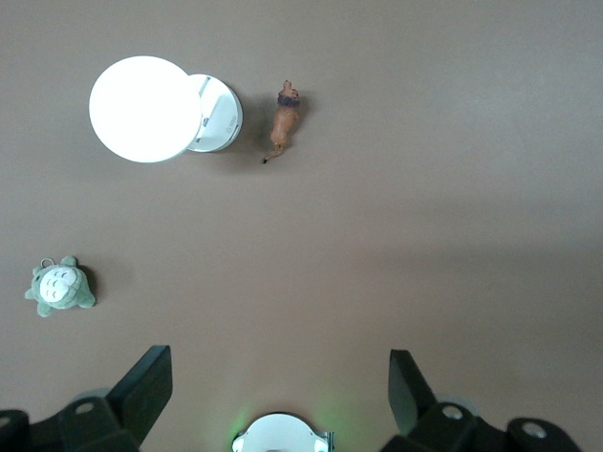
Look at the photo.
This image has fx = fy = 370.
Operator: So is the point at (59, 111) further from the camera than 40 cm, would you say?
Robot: Yep.
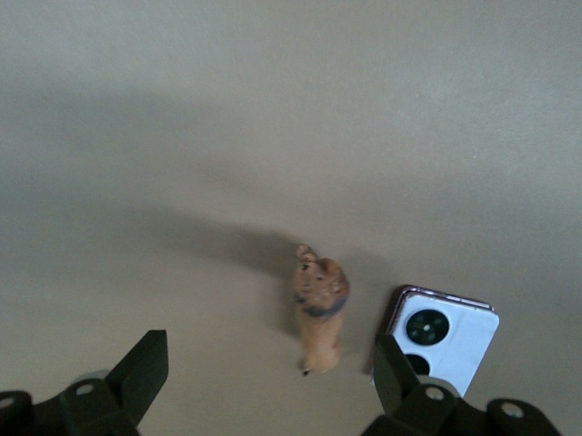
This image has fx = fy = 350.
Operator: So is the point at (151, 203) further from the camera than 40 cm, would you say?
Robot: Nope.
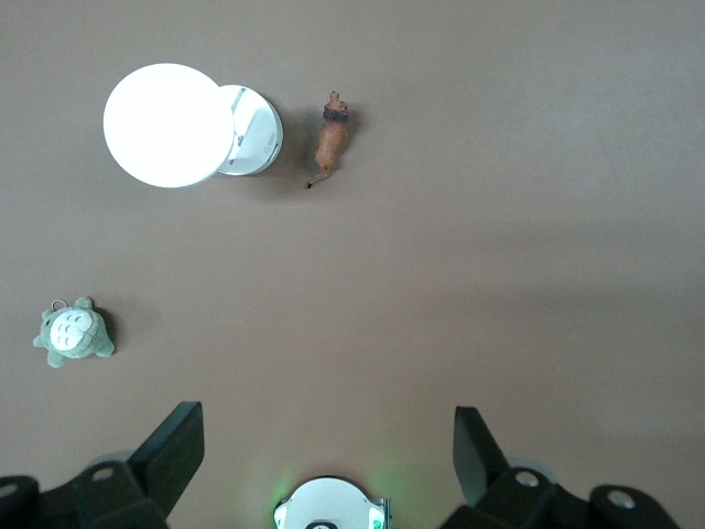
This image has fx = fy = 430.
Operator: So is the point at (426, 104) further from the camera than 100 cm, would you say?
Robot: Nope.
